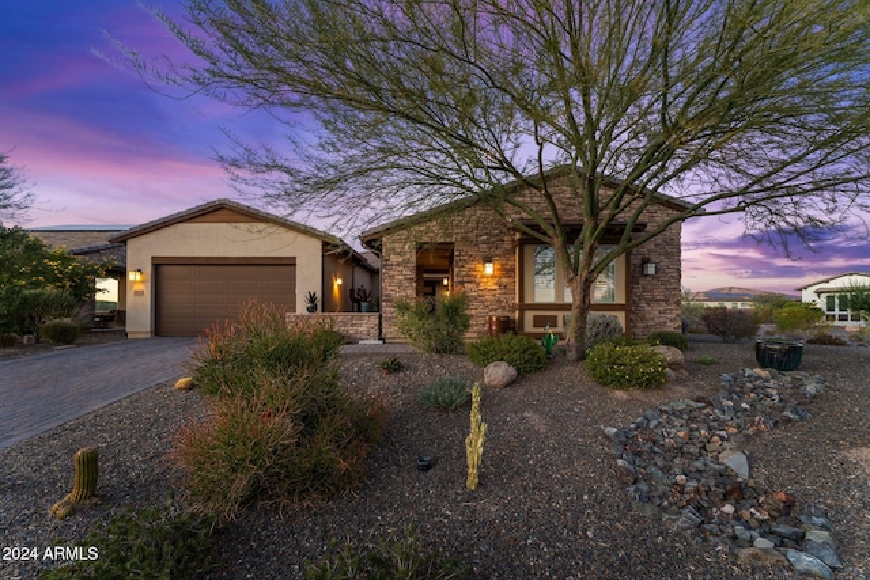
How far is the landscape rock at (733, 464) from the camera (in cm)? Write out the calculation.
Edge pixels: (720, 452), (749, 477)
Real span ~ 36.8 cm
Span in the image = sqrt((749 - 720)**2 + (477 - 452)**2) = 38 px
Focal length ~ 380 px
Distance = focal length * real span / span in the image = 380 * 36.8 / 38 = 368.0 cm
